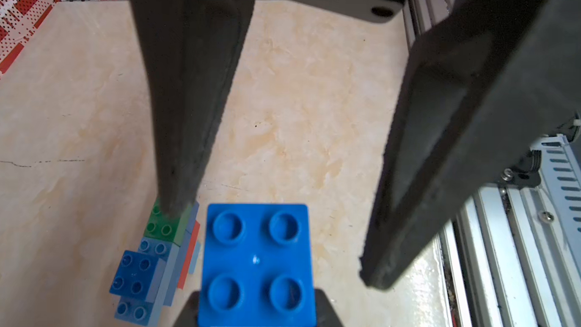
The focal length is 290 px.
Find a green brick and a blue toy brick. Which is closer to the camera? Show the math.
Green brick: pixel (164, 228), depth ≈ 26.6 cm
Blue toy brick: pixel (257, 265), depth ≈ 8.2 cm
Depths: 8.2 < 26.6
Closer: blue toy brick
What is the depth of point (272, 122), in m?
0.407
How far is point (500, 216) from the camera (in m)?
0.308
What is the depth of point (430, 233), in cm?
6.6
